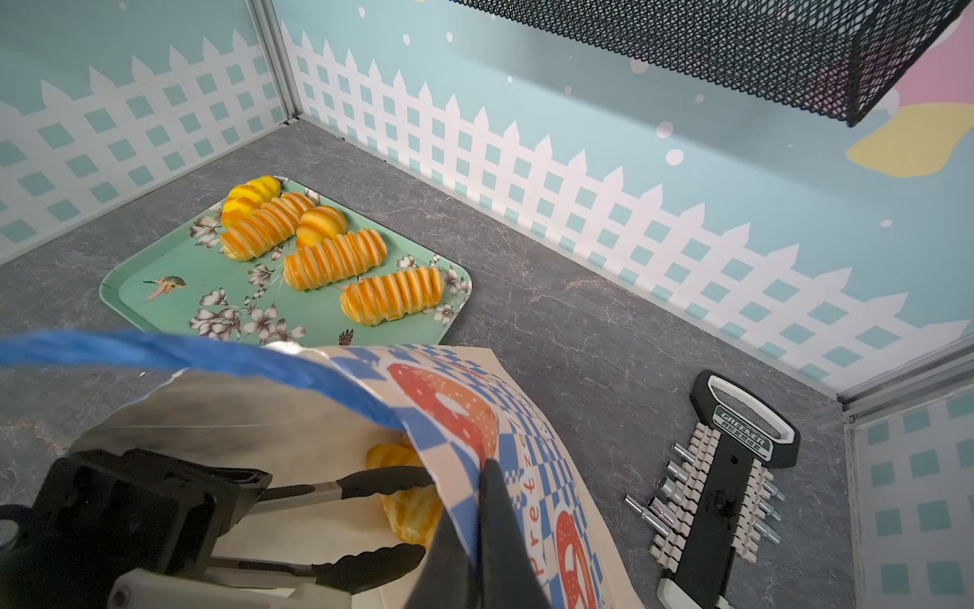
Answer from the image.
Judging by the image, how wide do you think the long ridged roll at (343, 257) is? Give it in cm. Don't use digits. six centimetres
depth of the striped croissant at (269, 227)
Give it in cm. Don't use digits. fifty-two centimetres
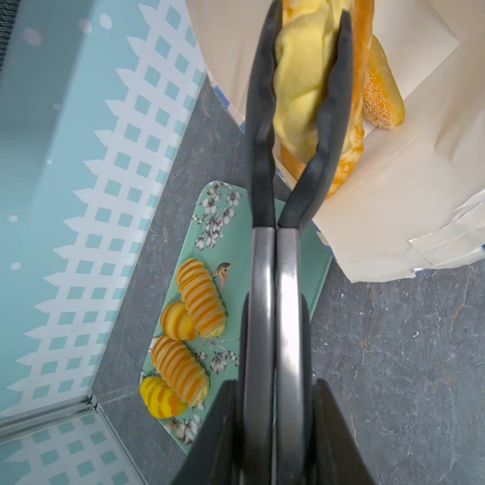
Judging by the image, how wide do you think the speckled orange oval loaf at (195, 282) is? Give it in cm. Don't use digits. six centimetres
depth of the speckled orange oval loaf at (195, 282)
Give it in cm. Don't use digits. fifty-one centimetres
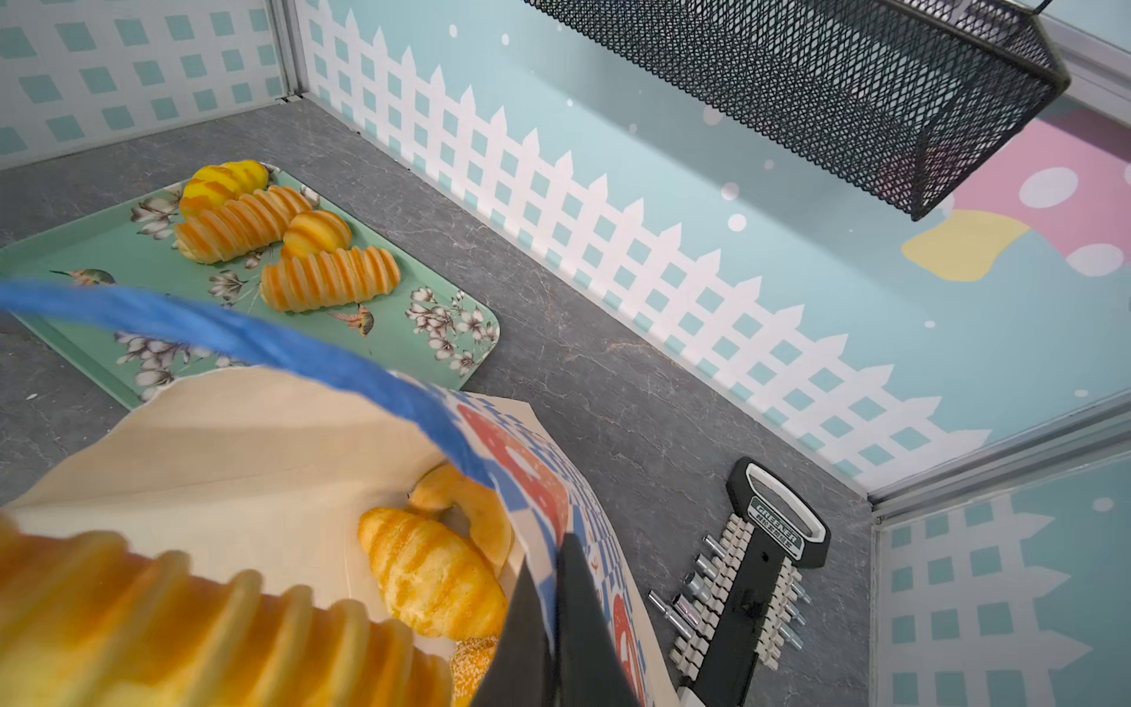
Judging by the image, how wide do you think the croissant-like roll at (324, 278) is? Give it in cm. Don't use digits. six centimetres
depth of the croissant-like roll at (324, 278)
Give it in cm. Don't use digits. forty-six centimetres
